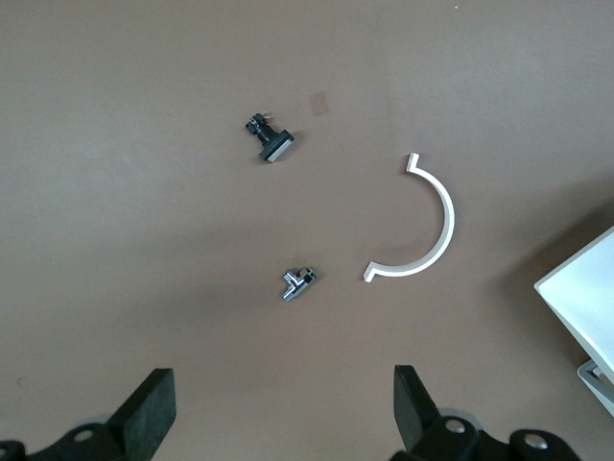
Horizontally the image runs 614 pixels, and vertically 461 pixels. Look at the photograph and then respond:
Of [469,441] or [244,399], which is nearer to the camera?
[469,441]

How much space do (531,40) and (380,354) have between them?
48.7 centimetres

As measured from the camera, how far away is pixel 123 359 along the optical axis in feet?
2.011

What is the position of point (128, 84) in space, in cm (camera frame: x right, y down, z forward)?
(-25.7, -21.1, 52.1)

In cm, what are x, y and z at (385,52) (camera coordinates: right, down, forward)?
(10.0, -24.3, 49.3)

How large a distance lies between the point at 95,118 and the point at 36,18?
0.147m

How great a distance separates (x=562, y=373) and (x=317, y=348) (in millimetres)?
383

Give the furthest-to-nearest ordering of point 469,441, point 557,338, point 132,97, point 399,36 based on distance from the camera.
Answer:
point 557,338, point 132,97, point 399,36, point 469,441

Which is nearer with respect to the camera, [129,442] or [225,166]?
[129,442]

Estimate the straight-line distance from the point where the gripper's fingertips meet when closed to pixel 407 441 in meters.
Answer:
0.057

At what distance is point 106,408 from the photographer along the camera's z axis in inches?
25.00

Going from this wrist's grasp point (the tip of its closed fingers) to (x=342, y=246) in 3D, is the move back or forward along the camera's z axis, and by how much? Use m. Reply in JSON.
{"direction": "forward", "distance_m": 0.387}

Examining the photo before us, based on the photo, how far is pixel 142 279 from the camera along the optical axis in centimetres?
58.1

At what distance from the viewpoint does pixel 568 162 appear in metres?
0.508

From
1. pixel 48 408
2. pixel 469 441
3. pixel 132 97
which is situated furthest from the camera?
pixel 48 408

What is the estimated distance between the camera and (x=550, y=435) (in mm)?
98

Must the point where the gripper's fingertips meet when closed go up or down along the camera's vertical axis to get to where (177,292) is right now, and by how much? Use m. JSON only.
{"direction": "down", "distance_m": 0.028}

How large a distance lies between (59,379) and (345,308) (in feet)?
1.652

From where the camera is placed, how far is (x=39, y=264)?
1.925ft

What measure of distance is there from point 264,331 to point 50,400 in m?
0.403

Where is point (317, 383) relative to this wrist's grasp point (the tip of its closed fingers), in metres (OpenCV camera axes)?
(0.022, 0.179, 0.436)

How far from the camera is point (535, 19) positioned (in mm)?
474

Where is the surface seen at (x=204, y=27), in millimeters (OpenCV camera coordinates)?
(-142, -280, 499)

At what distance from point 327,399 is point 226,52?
1.790ft

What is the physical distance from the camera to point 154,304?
589 mm

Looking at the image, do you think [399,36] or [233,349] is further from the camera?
[233,349]

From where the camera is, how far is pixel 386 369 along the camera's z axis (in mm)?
588
